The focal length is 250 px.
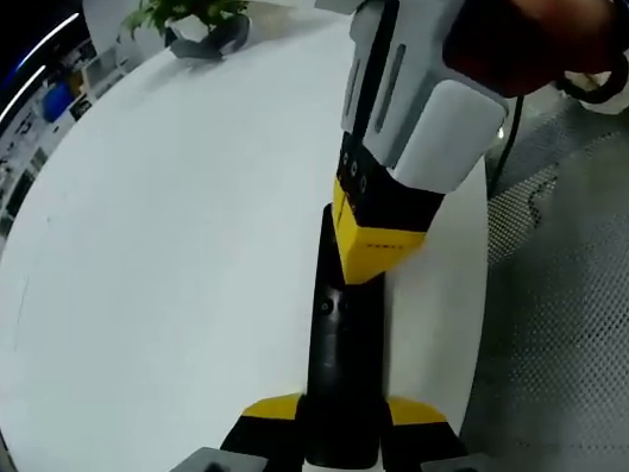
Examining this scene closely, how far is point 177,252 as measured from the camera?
169 mm

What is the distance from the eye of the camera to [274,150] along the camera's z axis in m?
0.209

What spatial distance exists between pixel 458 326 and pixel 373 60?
144mm

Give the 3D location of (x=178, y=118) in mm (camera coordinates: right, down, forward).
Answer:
(-182, -160, 273)

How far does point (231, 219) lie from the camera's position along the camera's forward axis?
177 mm

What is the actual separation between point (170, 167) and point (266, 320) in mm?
189

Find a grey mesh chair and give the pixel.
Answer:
(618, 322)

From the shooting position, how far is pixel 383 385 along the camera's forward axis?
0.115m

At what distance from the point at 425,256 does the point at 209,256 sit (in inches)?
5.66

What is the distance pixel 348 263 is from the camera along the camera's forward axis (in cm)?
9.5

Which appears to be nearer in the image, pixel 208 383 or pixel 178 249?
pixel 208 383

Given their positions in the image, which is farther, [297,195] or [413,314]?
[297,195]

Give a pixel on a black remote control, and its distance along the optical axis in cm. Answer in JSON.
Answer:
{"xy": [340, 346], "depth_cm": 11.6}

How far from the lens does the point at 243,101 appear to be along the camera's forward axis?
265 millimetres

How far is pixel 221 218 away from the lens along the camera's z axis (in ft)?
0.587

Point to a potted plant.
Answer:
(190, 7)

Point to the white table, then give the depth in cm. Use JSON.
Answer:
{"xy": [167, 263], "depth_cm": 16.6}

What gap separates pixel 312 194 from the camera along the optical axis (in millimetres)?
180

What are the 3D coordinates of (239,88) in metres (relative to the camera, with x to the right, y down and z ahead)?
(-0.105, -0.201, 0.288)

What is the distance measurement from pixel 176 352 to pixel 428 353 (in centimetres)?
15.7

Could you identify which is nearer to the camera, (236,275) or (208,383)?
(208,383)
